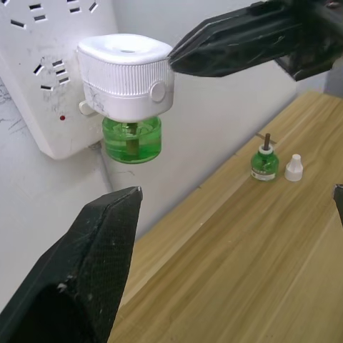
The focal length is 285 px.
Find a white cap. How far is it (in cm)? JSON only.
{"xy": [294, 168], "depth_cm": 42.5}
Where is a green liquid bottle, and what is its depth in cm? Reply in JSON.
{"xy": [131, 140], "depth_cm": 20.0}
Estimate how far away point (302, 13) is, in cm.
14.8
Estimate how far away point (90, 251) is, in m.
0.063
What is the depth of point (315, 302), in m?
0.301
